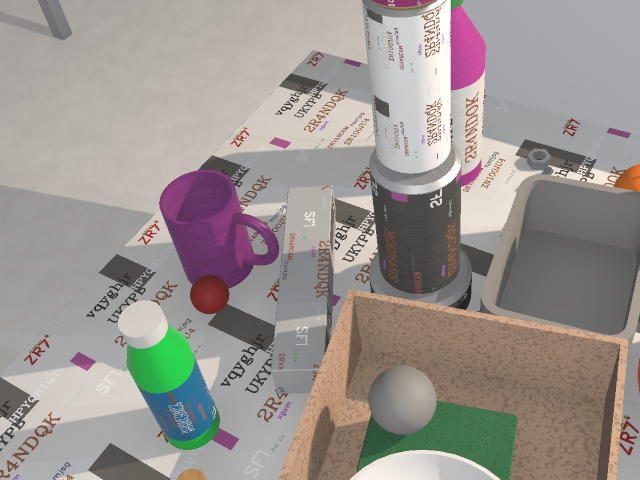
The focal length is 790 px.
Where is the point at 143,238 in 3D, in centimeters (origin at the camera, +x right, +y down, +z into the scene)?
(-17.1, -0.1, 76.7)

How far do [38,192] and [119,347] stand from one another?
1227 mm

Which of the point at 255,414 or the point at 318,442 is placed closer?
the point at 318,442

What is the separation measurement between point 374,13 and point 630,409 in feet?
1.141

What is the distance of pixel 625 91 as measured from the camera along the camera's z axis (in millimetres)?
985

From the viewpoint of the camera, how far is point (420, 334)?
60.4 centimetres

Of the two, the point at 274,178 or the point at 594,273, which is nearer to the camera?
the point at 594,273

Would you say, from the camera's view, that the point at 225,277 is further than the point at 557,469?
Yes

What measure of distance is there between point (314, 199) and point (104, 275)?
21.0 centimetres

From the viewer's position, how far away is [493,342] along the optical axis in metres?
0.582

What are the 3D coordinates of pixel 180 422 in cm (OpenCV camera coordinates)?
(-10.2, 13.3, 57.7)

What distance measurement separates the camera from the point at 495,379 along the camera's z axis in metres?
0.613

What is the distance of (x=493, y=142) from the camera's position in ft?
2.612

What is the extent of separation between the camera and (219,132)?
186.2cm

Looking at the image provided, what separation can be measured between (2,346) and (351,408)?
110.2cm

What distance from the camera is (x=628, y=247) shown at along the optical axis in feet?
2.229

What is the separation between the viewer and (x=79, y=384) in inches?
26.03
